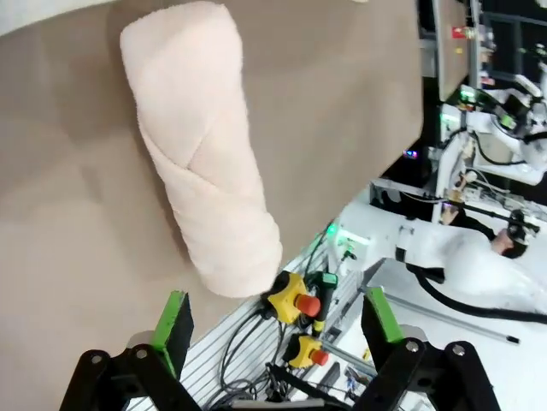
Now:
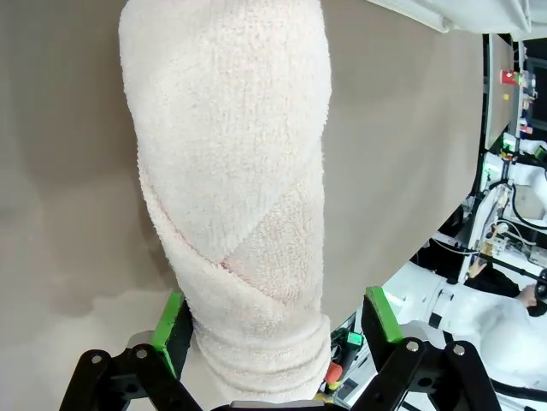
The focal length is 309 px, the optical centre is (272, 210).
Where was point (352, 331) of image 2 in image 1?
[327, 272]
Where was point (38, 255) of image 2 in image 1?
[75, 188]
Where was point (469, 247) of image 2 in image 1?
[437, 195]
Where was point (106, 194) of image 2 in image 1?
[118, 144]
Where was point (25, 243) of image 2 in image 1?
[66, 181]
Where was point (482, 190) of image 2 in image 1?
[443, 140]
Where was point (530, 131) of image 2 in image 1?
[492, 82]
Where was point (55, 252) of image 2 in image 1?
[87, 185]
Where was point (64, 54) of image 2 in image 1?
[84, 59]
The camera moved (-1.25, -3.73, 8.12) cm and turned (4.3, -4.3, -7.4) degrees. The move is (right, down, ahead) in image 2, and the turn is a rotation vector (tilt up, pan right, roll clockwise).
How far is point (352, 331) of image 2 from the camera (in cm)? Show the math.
Match in image 1: (327, 272)
Lens distortion: too large to triangulate
Estimated depth ≈ 63.3 cm
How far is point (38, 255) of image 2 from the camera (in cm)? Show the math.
Match in image 1: (75, 188)
Lens distortion: too large to triangulate
Estimated depth ≈ 10.9 cm
